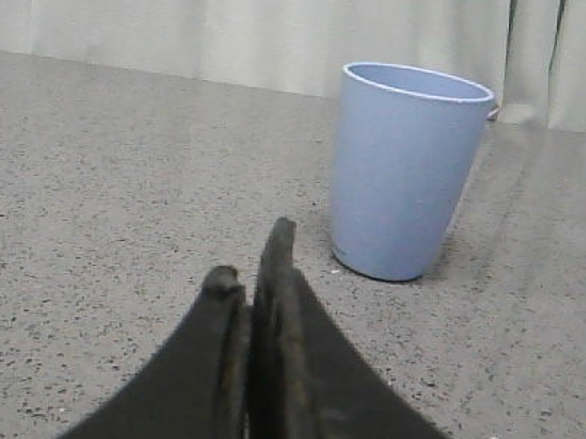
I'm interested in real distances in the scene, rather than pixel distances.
The point at <197, 256> lies at a distance from the point at <329, 291> of about 7.2 cm.
The point at <118, 249> lies at a distance from the point at <111, 294> of about 4.7 cm.
The point at <535, 288> lies at a distance from the point at <198, 74> of about 48.1 cm.
The range from the camera to the point at <535, 288> is 41.6 cm.
Measured from the camera, the farther of the point at <111, 294> and the point at <147, 214> is the point at <147, 214>.
Along the camera's viewing axis, the point at <329, 291> is 37.0 cm out.
Along the camera's viewing axis, the point at <198, 74> is 78.1 cm out.
